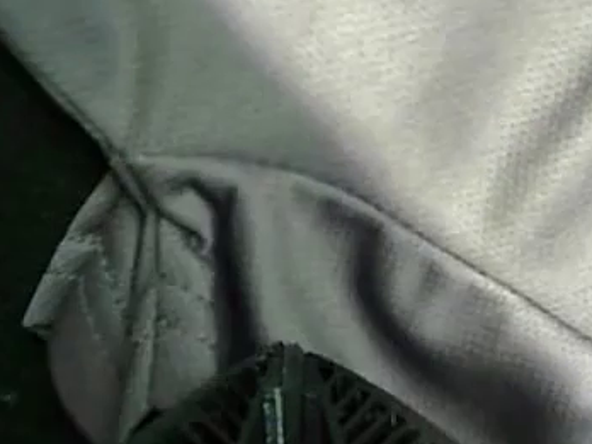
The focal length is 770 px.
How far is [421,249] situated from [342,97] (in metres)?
0.03

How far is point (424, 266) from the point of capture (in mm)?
132

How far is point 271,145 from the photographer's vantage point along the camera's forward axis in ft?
0.44

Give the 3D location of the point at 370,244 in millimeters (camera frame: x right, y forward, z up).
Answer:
(13, 135, -4)

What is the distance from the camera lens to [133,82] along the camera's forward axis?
134 millimetres

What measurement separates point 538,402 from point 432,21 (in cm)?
6.9

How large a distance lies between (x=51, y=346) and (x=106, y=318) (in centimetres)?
1.8

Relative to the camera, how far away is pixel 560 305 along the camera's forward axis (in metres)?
0.13

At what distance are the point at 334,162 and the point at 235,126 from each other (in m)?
0.02

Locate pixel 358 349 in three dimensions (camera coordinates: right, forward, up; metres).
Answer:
(0.011, 0.141, -0.023)

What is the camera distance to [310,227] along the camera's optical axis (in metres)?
0.14

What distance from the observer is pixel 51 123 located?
144 millimetres

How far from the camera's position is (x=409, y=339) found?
138mm

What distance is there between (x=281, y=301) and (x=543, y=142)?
2.11 inches

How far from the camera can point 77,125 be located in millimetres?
142

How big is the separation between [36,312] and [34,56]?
0.165ft

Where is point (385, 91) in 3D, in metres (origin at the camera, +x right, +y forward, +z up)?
(0.015, 0.131, 0.022)

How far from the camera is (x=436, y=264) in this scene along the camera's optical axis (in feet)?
0.43
